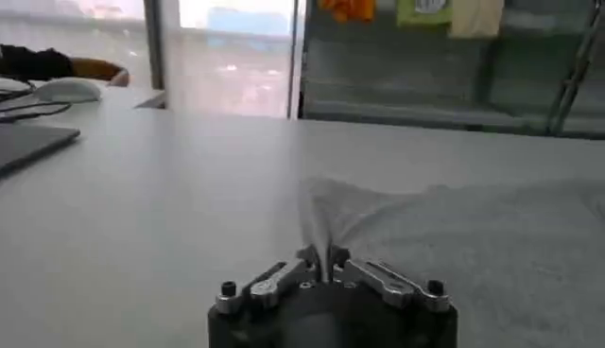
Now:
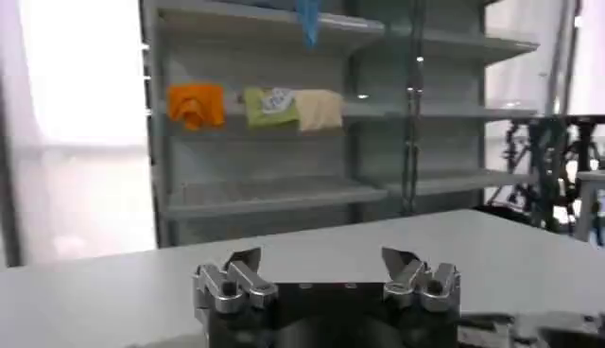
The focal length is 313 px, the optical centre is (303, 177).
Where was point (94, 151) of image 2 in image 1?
[228, 40]
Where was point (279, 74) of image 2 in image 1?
out of view
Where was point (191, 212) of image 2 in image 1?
[325, 106]
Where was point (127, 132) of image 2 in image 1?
[259, 24]
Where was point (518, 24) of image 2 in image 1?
out of view
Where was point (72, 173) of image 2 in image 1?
[208, 59]
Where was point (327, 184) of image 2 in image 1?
[454, 104]
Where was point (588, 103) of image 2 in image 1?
out of view
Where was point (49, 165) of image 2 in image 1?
[191, 48]
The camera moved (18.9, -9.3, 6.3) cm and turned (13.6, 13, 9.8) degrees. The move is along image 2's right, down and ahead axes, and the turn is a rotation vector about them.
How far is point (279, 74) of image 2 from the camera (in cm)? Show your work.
In image 1: out of view, so can't triangulate
Depth: about 155.0 cm
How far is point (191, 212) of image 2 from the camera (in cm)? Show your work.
In image 1: (325, 106)
Lens distortion: small
Without the rotation = (325, 106) rotated by (-13.6, -13, -9.8) degrees = (248, 184)
Parallax in x = 248 - 191 = 57 px
Pixels from centre = 248 - 303 = -55 px
Depth = (focal length * move right - pixels from centre * move ahead) / parallax = (313 * 18.9 - (-55) * 6.3) / 57 = (5915.7 - (-346.5)) / 57 = 6262.2 / 57 = 109.9 cm
